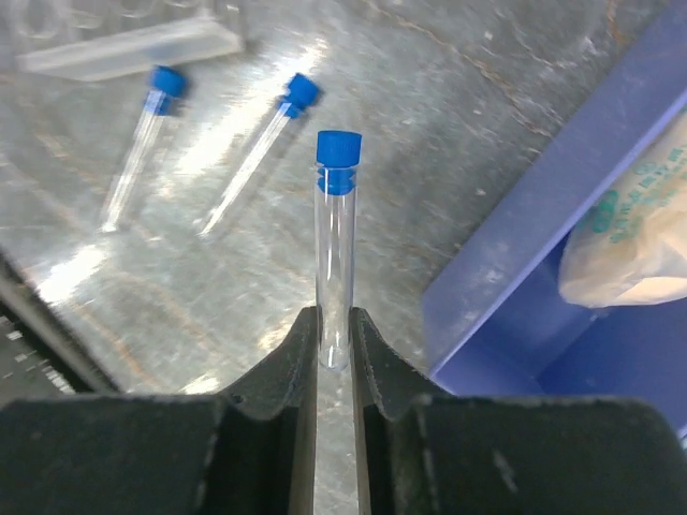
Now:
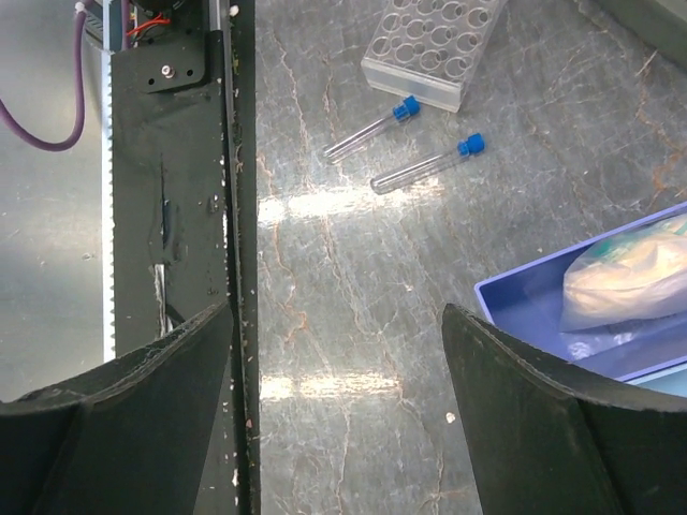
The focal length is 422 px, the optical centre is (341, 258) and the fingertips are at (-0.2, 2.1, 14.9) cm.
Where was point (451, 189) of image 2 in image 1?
[309, 174]
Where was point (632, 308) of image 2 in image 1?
out of view
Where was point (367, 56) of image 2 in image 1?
[26, 51]
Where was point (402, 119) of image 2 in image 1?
[169, 109]
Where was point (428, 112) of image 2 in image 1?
[201, 71]
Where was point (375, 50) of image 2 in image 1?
[36, 31]
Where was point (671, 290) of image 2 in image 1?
out of view
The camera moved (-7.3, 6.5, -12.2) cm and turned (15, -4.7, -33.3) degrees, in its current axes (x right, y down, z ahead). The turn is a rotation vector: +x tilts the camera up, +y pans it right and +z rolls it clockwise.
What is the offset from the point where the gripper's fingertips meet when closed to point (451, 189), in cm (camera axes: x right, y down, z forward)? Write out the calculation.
Same point in image 1: (309, 174)
Lens distortion: small
Corrected for the turn = (309, 174) rotated by (-15, 4.7, 33.3) degrees = (362, 286)
Disparity in y = 286 − 189 = 97 px
Pixels from centre = 286 − 258 = 28 px
Depth = (focal length × move down − pixels from centre × move ahead) / disparity = (422 × 6.5 − 28 × (-12.2)) / 97 = (2743 − (-341.6)) / 97 = 3084.6 / 97 = 31.8 cm
Right of the camera = (x − centre x) × depth / focal length = (451 − 341) × 31.8 / 422 = 8.3 cm
Down from the camera = (y − centre y) × depth / focal length = (189 − 258) × 31.8 / 422 = -5.2 cm
Offset = (right, down, depth) − fingertips = (8.3, -5.2, 31.8) − (-0.2, 2.1, 14.9) = (8.5, -7.3, 16.9) cm
Would the fingertips close on that exact spot? no
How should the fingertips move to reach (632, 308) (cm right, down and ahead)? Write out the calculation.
Same point in image 1: out of view, so can't triangulate
Depth ≈ 21.9 cm
Right of the camera ≈ 15.4 cm
Down from the camera ≈ 2.6 cm
Offset = (right, down, depth) − fingertips = (15.4, 2.6, 21.9) − (-0.2, 2.1, 14.9) = (15.6, 0.5, 7.0) cm
Would the fingertips close on that exact spot? no
